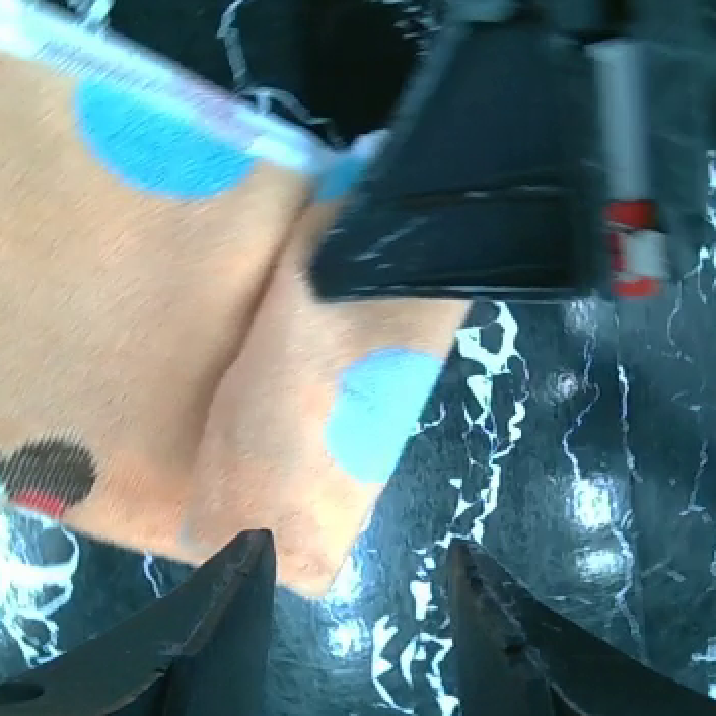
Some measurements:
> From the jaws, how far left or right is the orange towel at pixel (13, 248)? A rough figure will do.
Left 9 cm.
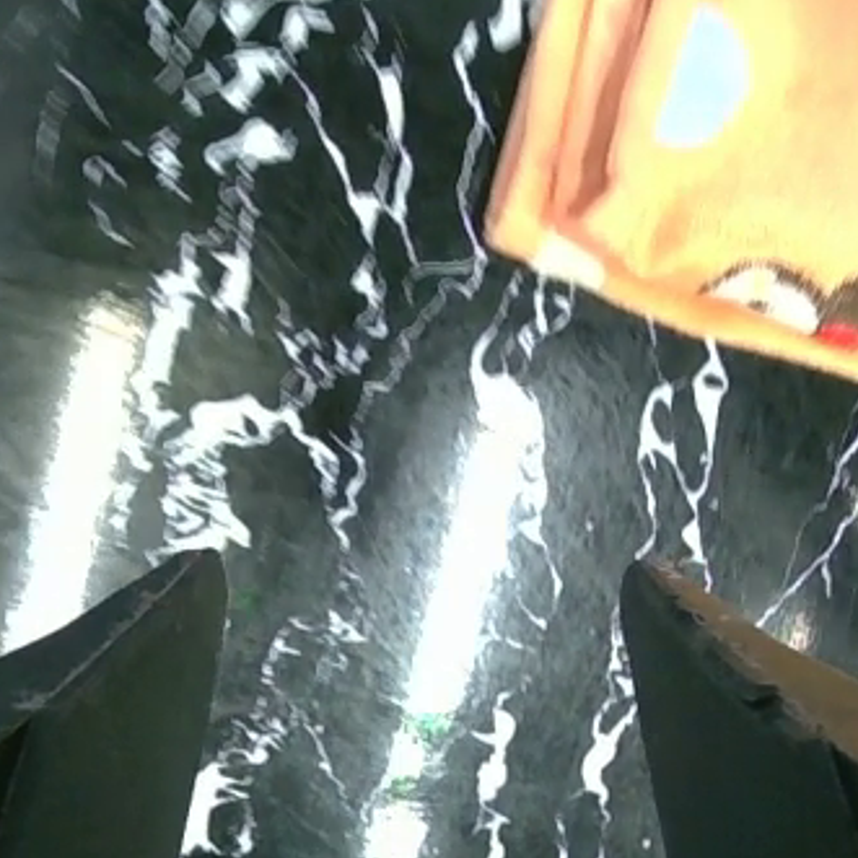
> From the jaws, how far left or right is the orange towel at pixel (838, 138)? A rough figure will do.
Right 11 cm.
